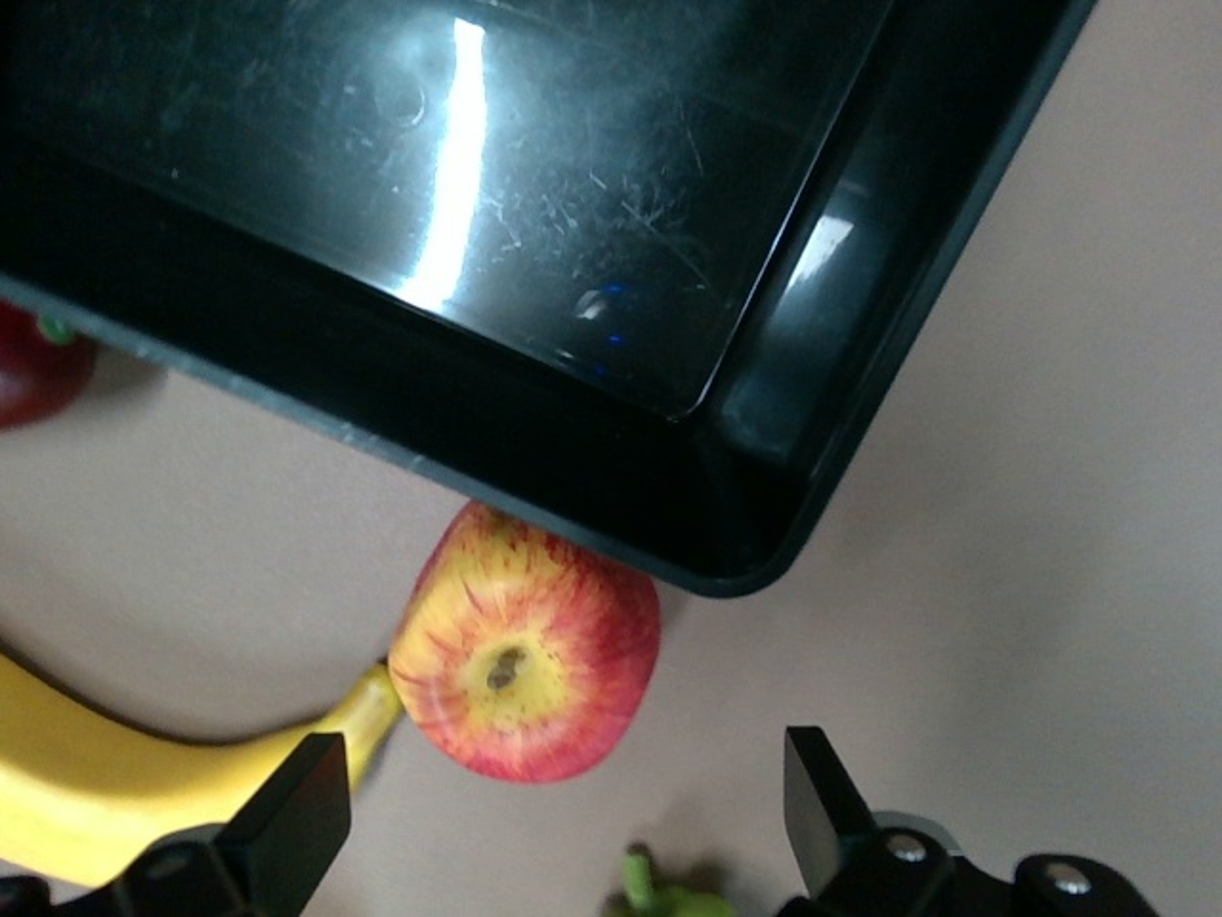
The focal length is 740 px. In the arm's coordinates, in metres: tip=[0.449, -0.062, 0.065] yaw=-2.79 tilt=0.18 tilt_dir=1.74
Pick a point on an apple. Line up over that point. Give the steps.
Apple: at (524, 648)
Going straight down, the gripper lands at: (574, 716)
Gap right in the image ≈ -0.012 m
Gap up in the image ≈ 0.016 m
Image right, in the arm's axes = (cos(yaw), sin(yaw)) = (cos(-2.79), sin(-2.79)) = (-0.939, -0.344)
Image up, in the arm's axes = (-sin(yaw), cos(yaw)) = (0.344, -0.939)
Move = gap right × image right + gap up × image up = -0.012 × (-0.939, -0.344) + 0.016 × (0.344, -0.939) = (0.017, -0.011) m
Goal = tip + move = (0.449, -0.062) + (0.017, -0.011) = (0.466, -0.073) m
Distance to move = √(0.017² + (-0.011)²) = 0.02025 m
Lined up before the move (within 0.02 m)? 0.02025 ≥ 0.02, so no
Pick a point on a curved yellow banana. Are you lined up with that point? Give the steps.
Curved yellow banana: at (96, 788)
Going straight down, the gripper lands at: (574, 716)
Gap right in the image ≈ -0.151 m
Gap up in the image ≈ -0.048 m
Image right, in the arm's axes = (cos(yaw), sin(yaw)) = (cos(-2.79), sin(-2.79)) = (-0.939, -0.344)
Image up, in the arm's axes = (-sin(yaw), cos(yaw)) = (0.344, -0.939)
Move = gap right × image right + gap up × image up = -0.151 × (-0.939, -0.344) + (-0.048) × (0.344, -0.939) = (0.125, 0.097) m
Goal = tip + move = (0.449, -0.062) + (0.125, 0.097) = (0.574, 0.035) m
Distance to move = √(0.125² + 0.097²) = 0.158 m
Lined up (within 0.02 m)? 0.158 ≥ 0.02, so no
